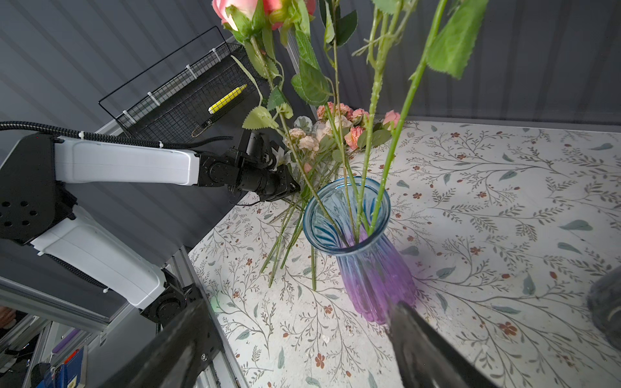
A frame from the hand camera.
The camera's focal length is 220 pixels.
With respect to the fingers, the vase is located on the right.
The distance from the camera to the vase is 0.28 m.
